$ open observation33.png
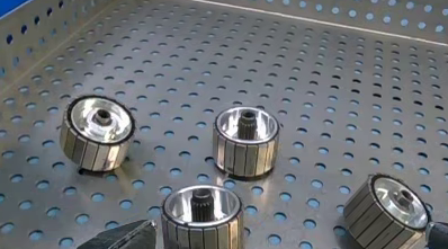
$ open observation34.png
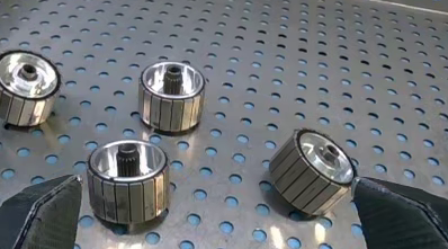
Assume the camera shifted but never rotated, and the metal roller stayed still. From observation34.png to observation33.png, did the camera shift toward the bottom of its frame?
no
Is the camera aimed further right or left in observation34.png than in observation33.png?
right
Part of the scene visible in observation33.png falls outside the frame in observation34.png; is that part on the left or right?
left
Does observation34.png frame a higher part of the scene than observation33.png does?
no
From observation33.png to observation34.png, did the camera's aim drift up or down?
down
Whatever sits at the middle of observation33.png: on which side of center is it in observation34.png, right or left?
left
